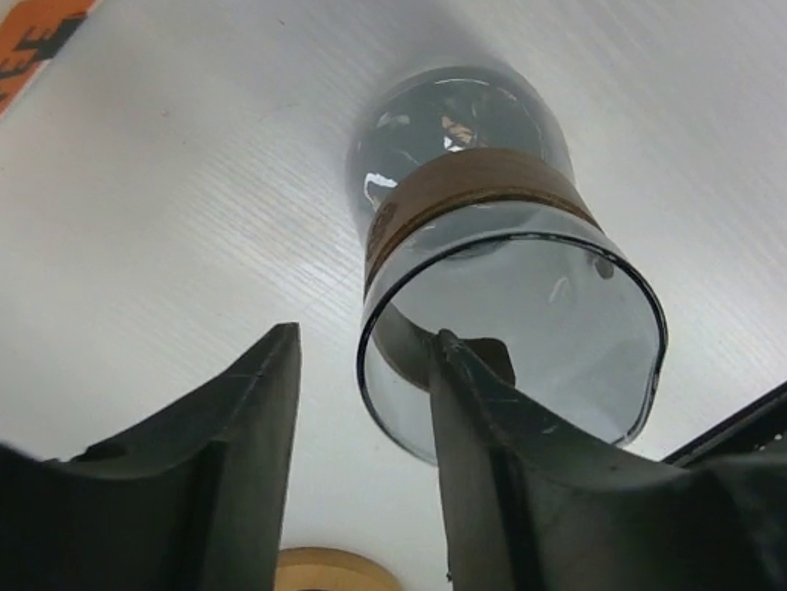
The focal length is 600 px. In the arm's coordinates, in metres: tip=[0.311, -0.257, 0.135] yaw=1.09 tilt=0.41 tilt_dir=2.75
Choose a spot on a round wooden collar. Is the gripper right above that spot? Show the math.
Round wooden collar: at (330, 590)
Going straight down, the gripper lands at: (361, 344)
Offset right in the image ≈ -0.029 m
Offset up in the image ≈ -0.272 m
Image right, in the arm's axes = (cos(yaw), sin(yaw)) = (cos(1.09), sin(1.09)) = (0.462, 0.887)
Image up, in the arm's axes = (-sin(yaw), cos(yaw)) = (-0.887, 0.462)
Move = offset right * image right + offset up * image up = -0.029 * (0.462, 0.887) + (-0.272) * (-0.887, 0.462) = (0.228, -0.151) m
New position = tip + move = (0.311, -0.257) + (0.228, -0.151) = (0.539, -0.408) m
Length of the move = sqrt(0.228^2 + (-0.151)^2) = 0.273 m
Lined up (within 0.02 m)? 0.273 >= 0.02, so no
